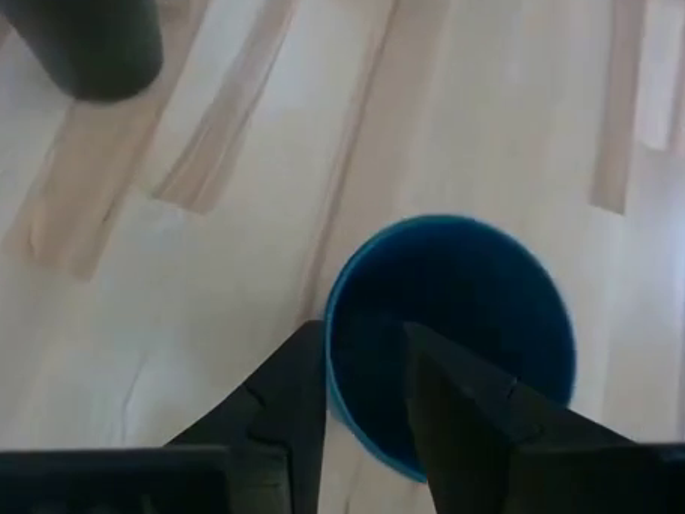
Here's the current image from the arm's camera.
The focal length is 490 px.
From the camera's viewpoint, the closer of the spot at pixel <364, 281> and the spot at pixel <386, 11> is the spot at pixel <364, 281>.
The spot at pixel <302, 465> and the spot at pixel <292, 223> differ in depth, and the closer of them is the spot at pixel <302, 465>.
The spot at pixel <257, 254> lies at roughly 9.5 inches from the camera.
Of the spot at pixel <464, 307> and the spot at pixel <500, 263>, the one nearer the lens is the spot at pixel <500, 263>.
